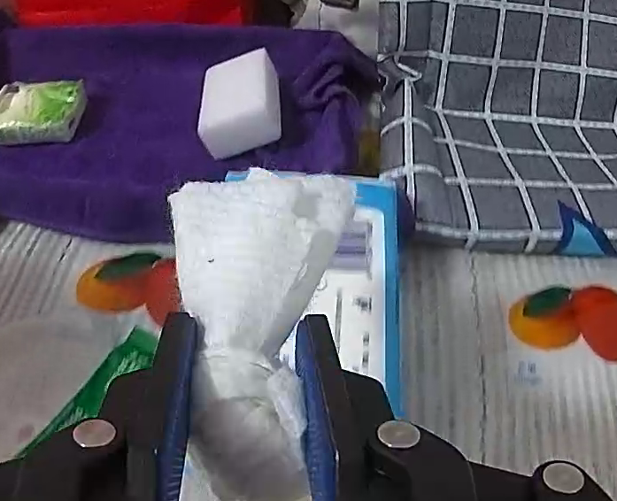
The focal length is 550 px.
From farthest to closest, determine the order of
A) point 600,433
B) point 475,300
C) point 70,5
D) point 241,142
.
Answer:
point 70,5 → point 241,142 → point 475,300 → point 600,433

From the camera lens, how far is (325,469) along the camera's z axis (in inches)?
2.99

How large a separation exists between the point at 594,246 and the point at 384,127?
0.161m

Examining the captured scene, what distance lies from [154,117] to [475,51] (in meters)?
0.248

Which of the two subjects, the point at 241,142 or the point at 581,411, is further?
the point at 241,142

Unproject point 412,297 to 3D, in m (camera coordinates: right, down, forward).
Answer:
(0.058, 0.027, 0.301)

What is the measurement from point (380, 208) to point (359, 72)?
18.3 centimetres

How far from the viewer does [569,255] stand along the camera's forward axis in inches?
12.48

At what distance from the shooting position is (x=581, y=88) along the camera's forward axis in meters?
0.378

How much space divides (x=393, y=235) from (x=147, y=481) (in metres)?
0.199

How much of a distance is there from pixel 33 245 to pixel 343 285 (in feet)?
0.686

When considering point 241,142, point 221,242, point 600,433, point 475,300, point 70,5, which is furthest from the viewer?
point 70,5

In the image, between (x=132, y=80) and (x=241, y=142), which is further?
(x=132, y=80)

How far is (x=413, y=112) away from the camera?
351 millimetres

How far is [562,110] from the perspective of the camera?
1.271ft

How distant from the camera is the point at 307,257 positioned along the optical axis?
131 mm

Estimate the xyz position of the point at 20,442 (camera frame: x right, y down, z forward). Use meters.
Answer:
(-0.140, 0.100, 0.235)

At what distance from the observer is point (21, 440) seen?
23.6 cm

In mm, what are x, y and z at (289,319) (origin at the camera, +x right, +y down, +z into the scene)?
(-4, 15, 122)

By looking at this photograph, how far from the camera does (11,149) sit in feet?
1.220

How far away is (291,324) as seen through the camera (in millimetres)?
122

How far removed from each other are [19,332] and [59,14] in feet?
1.046

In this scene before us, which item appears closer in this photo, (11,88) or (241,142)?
(241,142)
